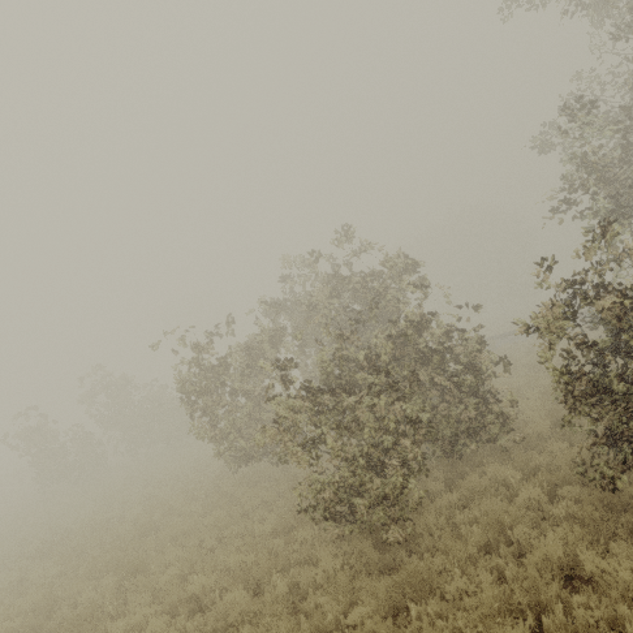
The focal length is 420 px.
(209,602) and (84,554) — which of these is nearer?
(209,602)

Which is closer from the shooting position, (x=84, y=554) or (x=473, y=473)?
(x=473, y=473)

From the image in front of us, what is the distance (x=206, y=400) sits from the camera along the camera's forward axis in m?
13.0

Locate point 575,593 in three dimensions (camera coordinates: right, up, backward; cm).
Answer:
(350, -376, -546)

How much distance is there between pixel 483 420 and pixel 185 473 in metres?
15.1

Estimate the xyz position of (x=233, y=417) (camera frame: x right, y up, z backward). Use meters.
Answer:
(-2.58, -3.18, -12.84)

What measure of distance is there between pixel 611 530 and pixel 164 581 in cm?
829

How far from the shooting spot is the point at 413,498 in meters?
7.10

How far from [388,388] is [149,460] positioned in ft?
77.0

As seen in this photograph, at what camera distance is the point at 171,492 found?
16281mm

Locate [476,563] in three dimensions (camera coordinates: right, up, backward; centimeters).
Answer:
(258, -401, -655)

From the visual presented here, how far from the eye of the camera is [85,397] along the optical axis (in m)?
27.5

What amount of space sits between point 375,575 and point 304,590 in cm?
135

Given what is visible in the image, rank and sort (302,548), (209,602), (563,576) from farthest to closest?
(302,548) → (209,602) → (563,576)

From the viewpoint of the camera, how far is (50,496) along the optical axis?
2361cm

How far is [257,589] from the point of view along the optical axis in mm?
7750

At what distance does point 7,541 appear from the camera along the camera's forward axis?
1694 cm

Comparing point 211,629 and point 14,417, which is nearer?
point 211,629

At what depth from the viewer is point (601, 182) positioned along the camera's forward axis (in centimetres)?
1110

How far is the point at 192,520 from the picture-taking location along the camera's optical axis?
12.4m

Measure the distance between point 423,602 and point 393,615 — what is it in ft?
2.54

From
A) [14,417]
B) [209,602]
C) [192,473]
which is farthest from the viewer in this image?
[14,417]

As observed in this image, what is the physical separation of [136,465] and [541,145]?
26.7m
